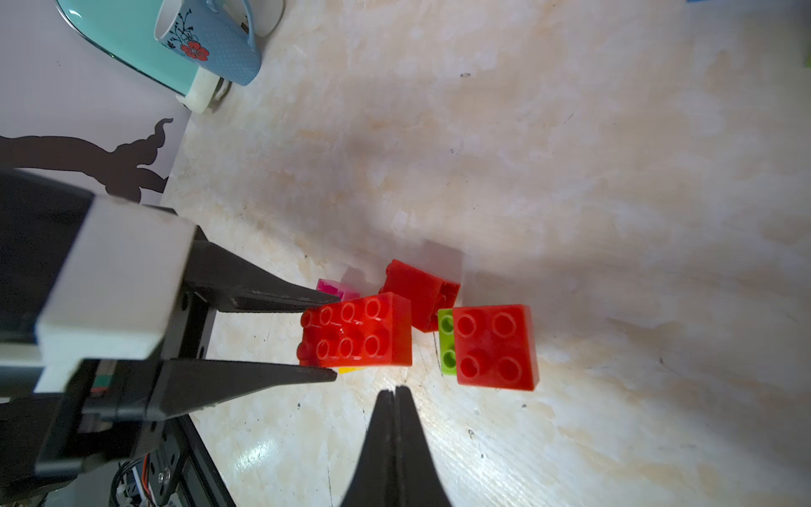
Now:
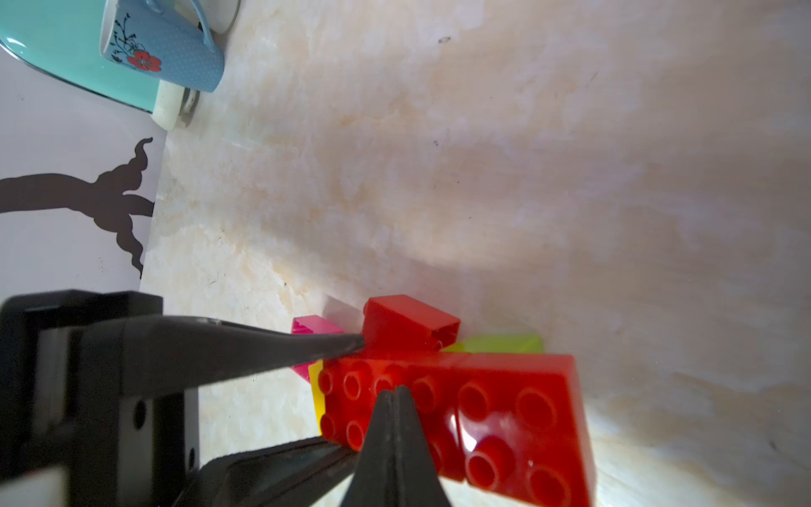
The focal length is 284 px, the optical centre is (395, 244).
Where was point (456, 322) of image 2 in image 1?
[457, 285]
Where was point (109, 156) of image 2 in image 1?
[129, 129]
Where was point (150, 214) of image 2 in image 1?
[160, 190]
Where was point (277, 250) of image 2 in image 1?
[301, 227]
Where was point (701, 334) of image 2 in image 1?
[625, 292]
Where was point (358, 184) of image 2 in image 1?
[383, 177]
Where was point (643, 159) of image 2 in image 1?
[598, 176]
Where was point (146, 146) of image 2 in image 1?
[166, 125]
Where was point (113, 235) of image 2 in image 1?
hidden
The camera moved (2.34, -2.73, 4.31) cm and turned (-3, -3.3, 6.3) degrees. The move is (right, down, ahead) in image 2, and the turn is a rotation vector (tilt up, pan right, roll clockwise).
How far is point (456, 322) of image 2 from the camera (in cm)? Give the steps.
Same point in image 1: (457, 285)
Lens distortion: small
With the camera's turn undone = (457, 285) rotated by (3, 3.3, -6.3) degrees = (477, 262)
Disparity in y = 262 - 322 = -60 px
Pixels from centre = 262 - 244 = 18 px
Depth = (focal length × move down - pixels from centre × move ahead) / disparity = (284 × (-2.73) - 18 × 4.31) / (-60) = (-775.32 - 77.58) / (-60) = -852.9 / (-60) = 14.2 cm
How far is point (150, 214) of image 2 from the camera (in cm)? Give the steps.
Same point in image 1: (160, 190)
Lens distortion: small
With the camera's turn undone = (160, 190) rotated by (3, 3.3, -6.3) degrees = (179, 202)
Disparity in x = 179 - 150 = 29 px
Pixels from centre = 179 - 395 = -216 px
Depth = (focal length × move right - pixels from centre × move ahead) / disparity = (284 × 2.34 - (-216) × 4.31) / 29 = (664.56 - (-930.96)) / 29 = 1595.52 / 29 = 55.0 cm
